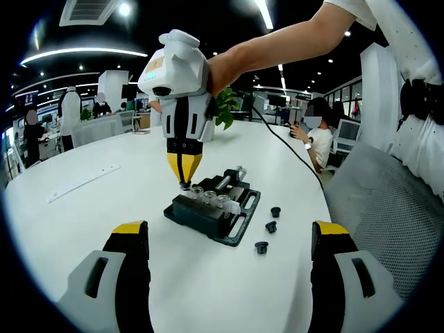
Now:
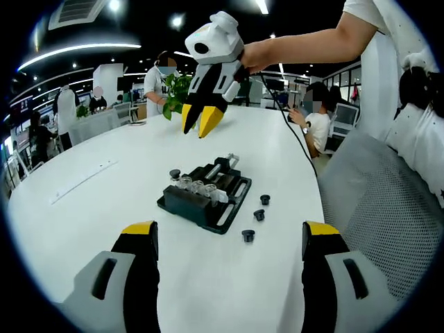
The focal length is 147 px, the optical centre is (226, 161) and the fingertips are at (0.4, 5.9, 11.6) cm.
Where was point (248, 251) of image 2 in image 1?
[262, 263]
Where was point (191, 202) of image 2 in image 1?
[202, 212]
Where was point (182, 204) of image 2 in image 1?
[192, 214]
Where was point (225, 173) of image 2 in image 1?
[234, 185]
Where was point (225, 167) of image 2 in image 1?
[234, 179]
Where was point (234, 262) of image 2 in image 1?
[247, 274]
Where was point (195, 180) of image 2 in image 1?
[206, 190]
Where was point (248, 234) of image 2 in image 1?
[261, 246]
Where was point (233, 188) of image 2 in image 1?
[243, 200]
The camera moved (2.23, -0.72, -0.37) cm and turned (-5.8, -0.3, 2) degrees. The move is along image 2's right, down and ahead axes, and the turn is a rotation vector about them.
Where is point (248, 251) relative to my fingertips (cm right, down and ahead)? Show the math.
Same point in image 1: (262, 263)
Lens distortion: too large to triangulate
Estimated depth ≈ 17.4 cm
Right of the camera ≈ 3.0 cm
Down from the camera ≈ 12.4 cm
Offset = (right, down, depth) − fingertips = (3.0, 12.4, 17.4) − (0.4, 5.9, 11.6) = (2.6, 6.5, 5.8) cm
If I closed now, would that point be between the fingertips? no
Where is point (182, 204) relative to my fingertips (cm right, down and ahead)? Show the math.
Same point in image 1: (192, 214)
Lens distortion: too large to triangulate
Estimated depth ≈ 20.7 cm
Right of the camera ≈ -6.6 cm
Down from the camera ≈ 6.4 cm
Offset = (right, down, depth) − fingertips = (-6.6, 6.4, 20.7) − (0.4, 5.9, 11.6) = (-7.0, 0.5, 9.1) cm
If I closed now, would that point be between the fingertips? no
